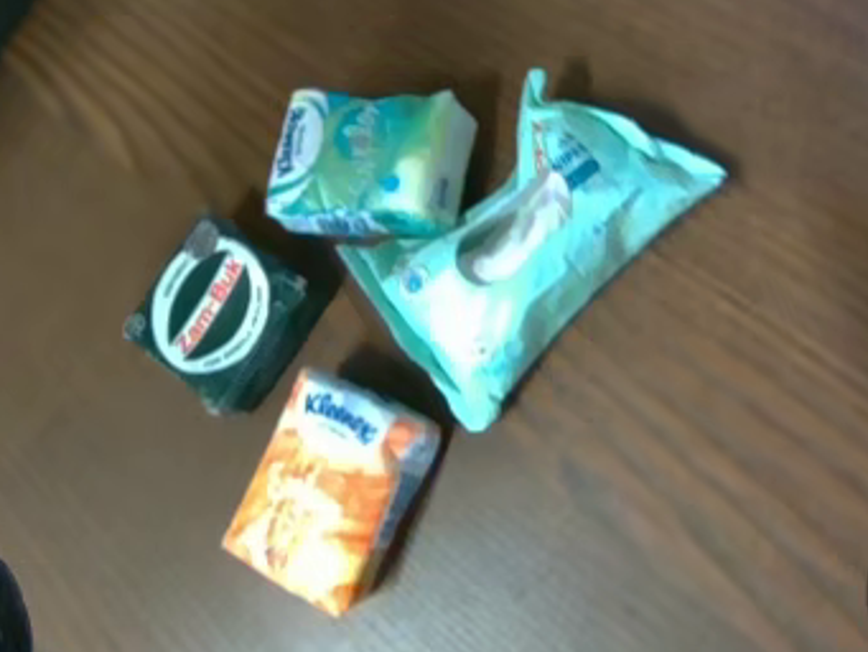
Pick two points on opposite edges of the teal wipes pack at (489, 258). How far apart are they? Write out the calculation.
Physical size ≈ 11.1 cm
Opposite edges: (404, 348), (624, 118)
Apparent size = √((624 - 404)² + (348 - 118)²) = 318 px
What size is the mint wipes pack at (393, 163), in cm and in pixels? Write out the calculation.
Physical size ≈ 7.2 cm
Opposite edges: (276, 162), (464, 165)
Apparent size = √((464 - 276)² + (165 - 162)²) = 188 px
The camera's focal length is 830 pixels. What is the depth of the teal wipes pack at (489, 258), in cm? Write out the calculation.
Depth = focal length × physical size / apparent size = 830 × 11.1 / 318 = 29.0 cm
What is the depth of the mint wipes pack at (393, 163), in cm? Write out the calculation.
Depth = focal length × physical size / apparent size = 830 × 7.2 / 188 = 31.8 cm
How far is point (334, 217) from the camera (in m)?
0.312
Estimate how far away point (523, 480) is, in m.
0.296
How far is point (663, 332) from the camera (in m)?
0.290
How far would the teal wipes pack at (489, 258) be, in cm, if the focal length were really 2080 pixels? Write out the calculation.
Depth = focal length × physical size / apparent size = 2080 × 11.1 / 318 = 72.6 cm
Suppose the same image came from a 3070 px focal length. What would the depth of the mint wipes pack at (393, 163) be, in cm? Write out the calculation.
Depth = focal length × physical size / apparent size = 3070 × 7.2 / 188 = 117.6 cm
